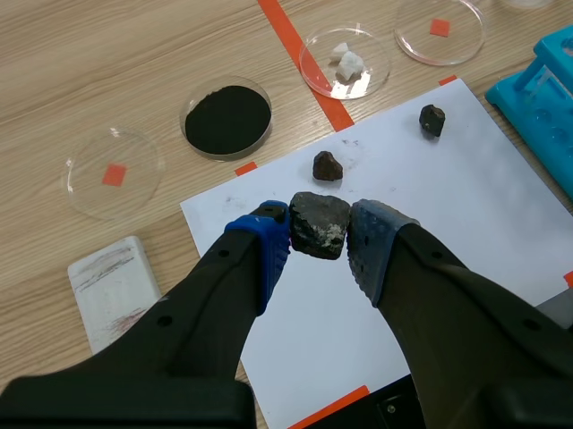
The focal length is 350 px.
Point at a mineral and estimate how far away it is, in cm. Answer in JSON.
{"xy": [318, 223], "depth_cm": 13.6}
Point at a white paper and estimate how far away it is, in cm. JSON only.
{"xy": [448, 232], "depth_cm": 29.8}
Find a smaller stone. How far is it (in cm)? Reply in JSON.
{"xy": [327, 166], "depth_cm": 30.4}
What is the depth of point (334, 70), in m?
0.36
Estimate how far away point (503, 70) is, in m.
0.35
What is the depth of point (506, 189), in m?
0.31
